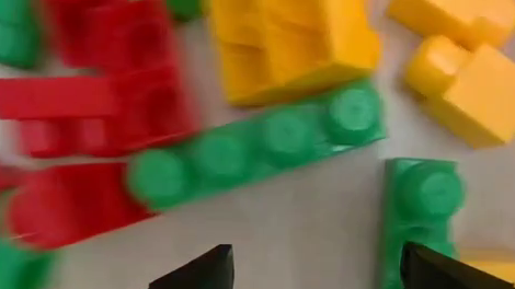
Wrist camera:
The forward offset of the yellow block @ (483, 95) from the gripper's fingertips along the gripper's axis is 3in.
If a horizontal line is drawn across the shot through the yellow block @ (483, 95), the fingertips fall below it.
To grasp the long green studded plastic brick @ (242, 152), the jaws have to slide left.
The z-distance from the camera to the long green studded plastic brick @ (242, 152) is 6in.
